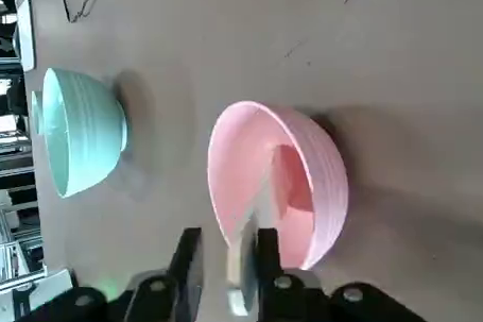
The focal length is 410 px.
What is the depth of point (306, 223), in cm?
29.0
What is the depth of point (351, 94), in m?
0.269
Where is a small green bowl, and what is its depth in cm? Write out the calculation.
Pixel: (84, 129)
Opposite edges: (72, 72), (97, 183)
Span in pixels = sqrt((97 - 72)^2 + (183 - 72)^2) = 114 px
True span ≈ 16.7 cm
Distance from the camera = focal length * true span / span in pixels = 410 * 16.7 / 114 = 60.1 cm
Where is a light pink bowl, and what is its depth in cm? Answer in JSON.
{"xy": [251, 129], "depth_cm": 30.4}
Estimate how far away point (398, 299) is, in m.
0.252
